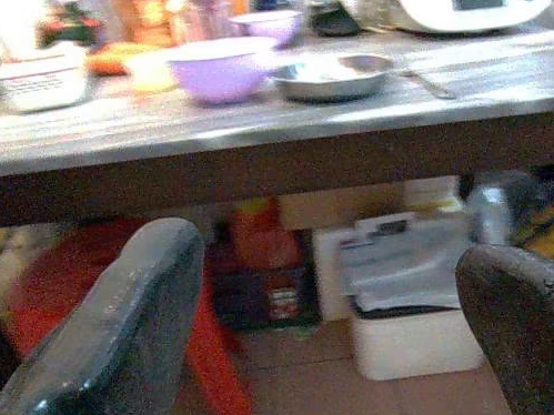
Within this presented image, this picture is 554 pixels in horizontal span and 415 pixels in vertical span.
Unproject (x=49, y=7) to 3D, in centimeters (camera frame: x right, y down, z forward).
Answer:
(-46.4, -40.9, 96.6)

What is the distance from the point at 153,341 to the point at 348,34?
988mm

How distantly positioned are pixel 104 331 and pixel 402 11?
901mm

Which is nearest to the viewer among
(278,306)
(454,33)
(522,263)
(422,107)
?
(522,263)

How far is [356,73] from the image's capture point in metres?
0.60

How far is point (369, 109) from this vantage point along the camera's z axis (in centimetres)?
49.5

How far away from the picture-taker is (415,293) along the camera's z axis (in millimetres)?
907

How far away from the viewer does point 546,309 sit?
0.231 ft

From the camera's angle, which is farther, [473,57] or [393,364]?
[393,364]

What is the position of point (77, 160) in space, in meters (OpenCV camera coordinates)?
(-0.210, -0.049, 0.491)

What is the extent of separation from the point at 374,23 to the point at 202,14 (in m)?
0.44

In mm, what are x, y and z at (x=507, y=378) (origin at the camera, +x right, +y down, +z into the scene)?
(44, 33, 82)

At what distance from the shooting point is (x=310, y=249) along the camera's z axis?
1.14m

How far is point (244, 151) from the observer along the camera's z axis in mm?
487

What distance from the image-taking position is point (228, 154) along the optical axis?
490 mm

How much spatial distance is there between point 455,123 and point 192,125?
0.948 feet

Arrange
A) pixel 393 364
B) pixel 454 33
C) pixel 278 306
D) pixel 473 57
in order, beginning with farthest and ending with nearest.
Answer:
pixel 278 306, pixel 393 364, pixel 454 33, pixel 473 57

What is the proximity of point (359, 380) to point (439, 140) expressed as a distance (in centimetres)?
73.4

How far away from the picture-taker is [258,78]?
55.8 cm

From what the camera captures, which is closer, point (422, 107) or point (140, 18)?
point (422, 107)

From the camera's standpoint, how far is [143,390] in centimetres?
6.8

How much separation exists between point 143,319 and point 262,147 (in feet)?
1.39

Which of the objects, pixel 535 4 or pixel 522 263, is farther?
pixel 535 4
